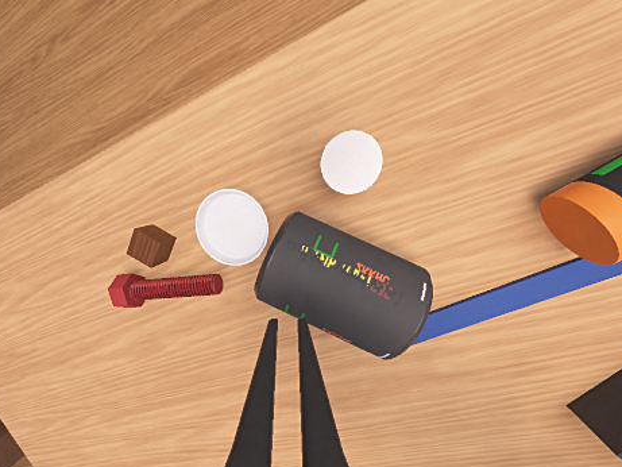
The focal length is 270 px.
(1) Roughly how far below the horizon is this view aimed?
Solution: 78°
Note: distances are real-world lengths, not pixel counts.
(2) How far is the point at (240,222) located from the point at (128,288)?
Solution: 128 millimeters
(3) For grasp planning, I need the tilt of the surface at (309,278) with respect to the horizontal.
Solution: 11°
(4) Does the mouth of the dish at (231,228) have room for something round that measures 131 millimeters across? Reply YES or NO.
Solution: NO
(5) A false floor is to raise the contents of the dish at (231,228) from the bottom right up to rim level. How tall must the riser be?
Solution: 8 millimeters
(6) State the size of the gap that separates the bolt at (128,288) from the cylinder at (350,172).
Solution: 127 millimeters
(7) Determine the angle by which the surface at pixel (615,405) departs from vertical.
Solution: 0°
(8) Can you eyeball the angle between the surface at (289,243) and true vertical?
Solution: 55°
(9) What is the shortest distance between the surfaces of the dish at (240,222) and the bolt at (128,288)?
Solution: 11 millimeters
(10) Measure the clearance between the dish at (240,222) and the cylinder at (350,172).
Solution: 58 millimeters
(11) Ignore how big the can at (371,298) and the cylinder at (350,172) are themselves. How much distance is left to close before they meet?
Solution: 24 millimeters
